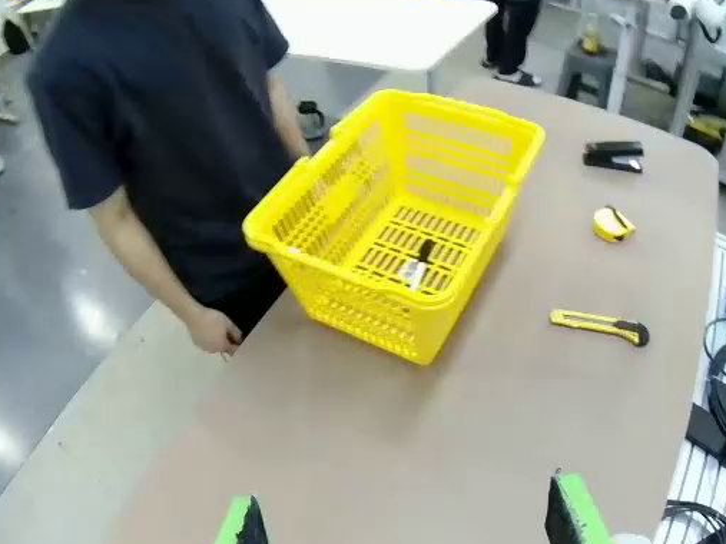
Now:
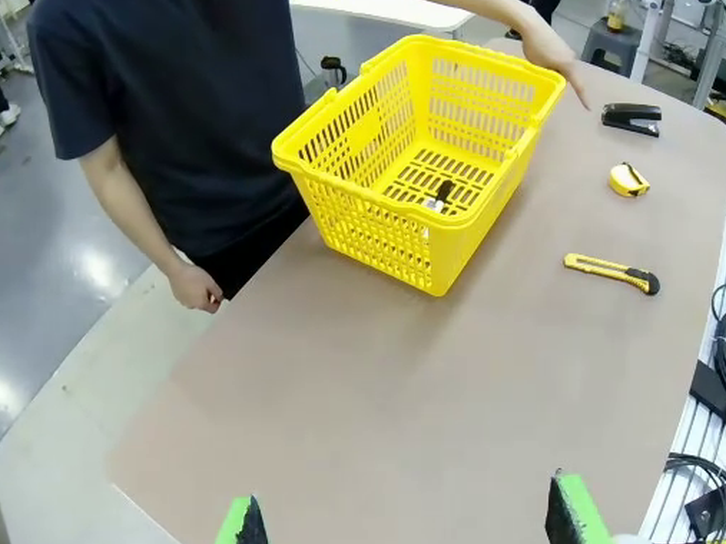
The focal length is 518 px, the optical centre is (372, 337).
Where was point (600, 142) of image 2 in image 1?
[583, 183]
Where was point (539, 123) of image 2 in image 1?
[518, 182]
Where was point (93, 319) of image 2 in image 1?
[87, 373]
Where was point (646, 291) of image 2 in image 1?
[636, 343]
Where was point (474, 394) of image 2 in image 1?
[464, 464]
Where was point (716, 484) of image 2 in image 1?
[714, 527]
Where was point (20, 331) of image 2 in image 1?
[13, 387]
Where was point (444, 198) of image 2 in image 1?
[426, 258]
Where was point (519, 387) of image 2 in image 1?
[508, 454]
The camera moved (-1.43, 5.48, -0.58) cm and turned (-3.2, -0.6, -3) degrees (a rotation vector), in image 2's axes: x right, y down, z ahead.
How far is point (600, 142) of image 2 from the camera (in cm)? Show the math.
Same point in image 1: (583, 183)
Lens distortion: too large to triangulate
Depth by eye ~ 83.3 cm
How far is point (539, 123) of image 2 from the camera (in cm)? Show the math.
Same point in image 1: (518, 182)
Lens distortion: too large to triangulate
Depth by eye ~ 57.4 cm
